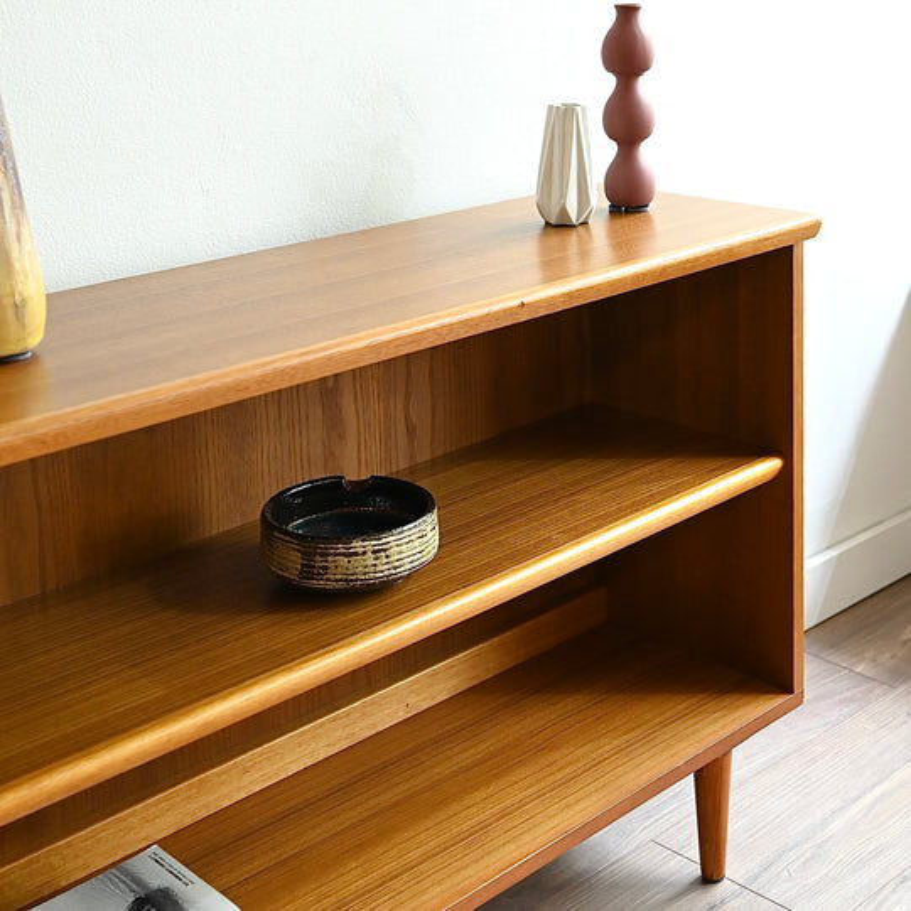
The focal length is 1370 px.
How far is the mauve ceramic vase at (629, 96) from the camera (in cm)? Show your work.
Opposite edges: (625, 3), (629, 213)
Actual size ≈ 23.3 cm
Size in pixels = √((629 - 625)² + (213 - 3)²) = 210 px
Distance = focal length · actual size / size in pixels = 1370 · 23.3 / 210 = 152.0 cm
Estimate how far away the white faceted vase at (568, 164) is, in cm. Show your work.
Opposite edges: (565, 102), (565, 227)
Actual size ≈ 13.3 cm
Size in pixels = 227 - 102 = 125 px
Distance = focal length · actual size / size in pixels = 1370 · 13.3 / 125 = 145.8 cm
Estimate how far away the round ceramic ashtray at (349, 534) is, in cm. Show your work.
Opposite edges: (259, 533), (439, 533)
Actual size ≈ 16.6 cm
Size in pixels = 439 - 259 = 180 px
Distance = focal length · actual size / size in pixels = 1370 · 16.6 / 180 = 126.3 cm
